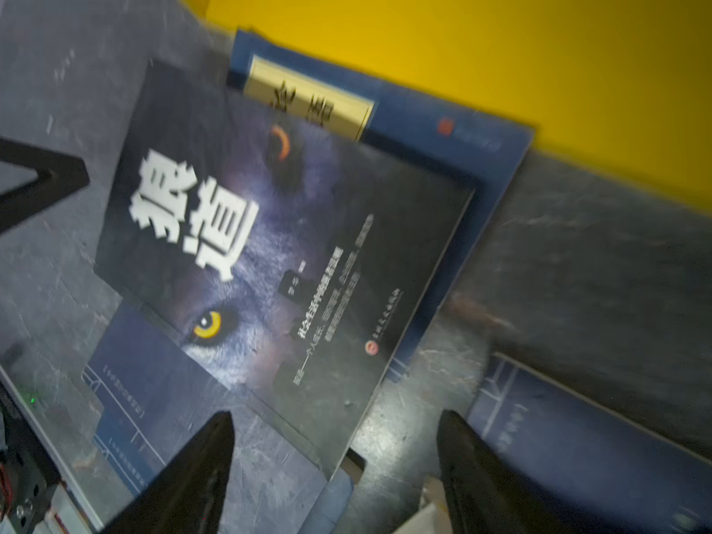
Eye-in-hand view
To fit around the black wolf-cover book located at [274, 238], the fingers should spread 5.6 inches.
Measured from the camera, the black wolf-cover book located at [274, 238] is 6.3 inches away.
